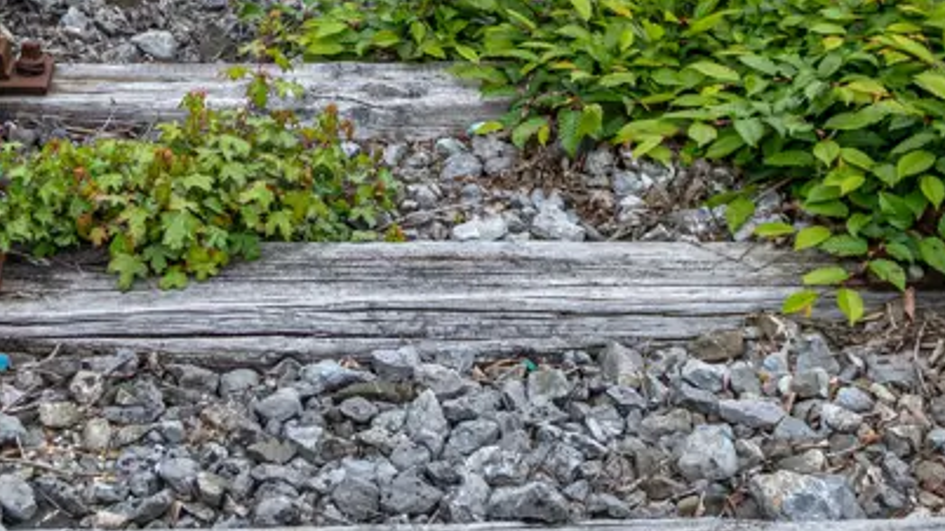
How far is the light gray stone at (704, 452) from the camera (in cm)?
302.7
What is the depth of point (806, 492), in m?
2.94
